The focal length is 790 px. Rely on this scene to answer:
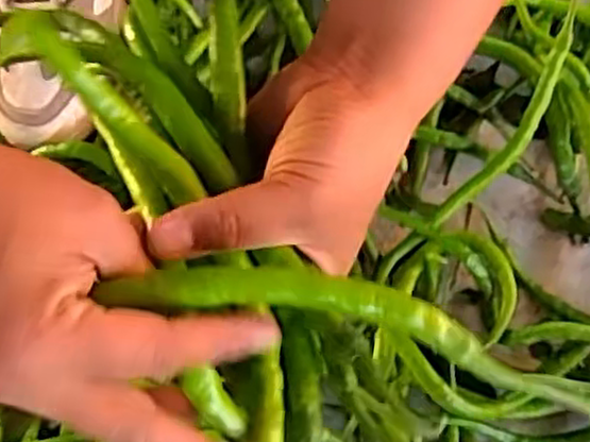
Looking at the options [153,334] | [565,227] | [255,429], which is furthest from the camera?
[565,227]

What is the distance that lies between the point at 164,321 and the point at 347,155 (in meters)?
0.093

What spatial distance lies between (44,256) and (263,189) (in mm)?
81

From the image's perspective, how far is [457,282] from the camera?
0.528 metres

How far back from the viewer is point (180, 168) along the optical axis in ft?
0.997

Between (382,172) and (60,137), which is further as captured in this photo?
(60,137)

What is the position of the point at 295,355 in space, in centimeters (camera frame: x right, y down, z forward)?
(0.0, 5.1, 29.8)

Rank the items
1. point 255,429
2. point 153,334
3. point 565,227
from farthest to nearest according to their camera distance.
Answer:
point 565,227
point 255,429
point 153,334

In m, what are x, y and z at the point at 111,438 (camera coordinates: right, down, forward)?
(-0.063, 0.074, 0.267)

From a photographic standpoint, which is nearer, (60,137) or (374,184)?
(374,184)

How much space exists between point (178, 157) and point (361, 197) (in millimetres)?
73

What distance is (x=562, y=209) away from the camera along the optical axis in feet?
1.763

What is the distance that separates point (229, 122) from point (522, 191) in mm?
292

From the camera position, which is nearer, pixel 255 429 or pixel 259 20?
pixel 255 429

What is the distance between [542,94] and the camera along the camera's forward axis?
512 mm

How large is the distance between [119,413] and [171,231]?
66mm

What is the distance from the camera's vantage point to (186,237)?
284 mm

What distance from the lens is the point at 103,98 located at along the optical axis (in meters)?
0.290

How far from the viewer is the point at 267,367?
0.291 metres

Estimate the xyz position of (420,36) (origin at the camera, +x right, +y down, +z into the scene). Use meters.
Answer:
(0.049, -0.072, 0.308)

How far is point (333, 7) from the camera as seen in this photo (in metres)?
0.325

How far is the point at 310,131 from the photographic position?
11.77 inches

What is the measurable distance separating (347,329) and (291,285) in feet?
0.122
